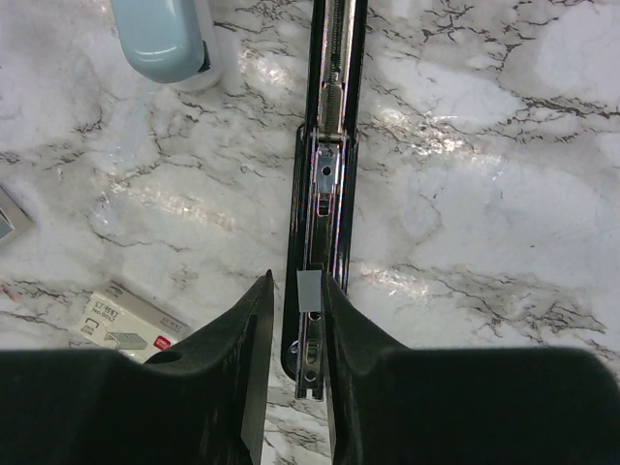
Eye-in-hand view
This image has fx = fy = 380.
Q: What's the forward offset of the red label from the fingertips along the tool axis (inches)?
A: 0.5 inches
Q: With respect to the gripper, is the red label located on the left or on the right?
A: left
